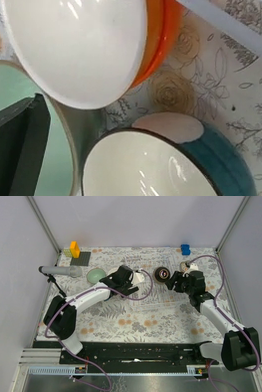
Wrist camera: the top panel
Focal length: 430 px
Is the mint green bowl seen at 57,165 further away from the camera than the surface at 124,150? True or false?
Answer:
true
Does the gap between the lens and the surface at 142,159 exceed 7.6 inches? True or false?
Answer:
true
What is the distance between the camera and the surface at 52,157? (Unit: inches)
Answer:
14.0 inches
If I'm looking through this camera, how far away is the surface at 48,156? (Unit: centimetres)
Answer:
35.9 centimetres
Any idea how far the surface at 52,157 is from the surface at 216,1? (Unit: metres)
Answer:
0.185 metres
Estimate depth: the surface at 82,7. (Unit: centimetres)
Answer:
27.7 centimetres
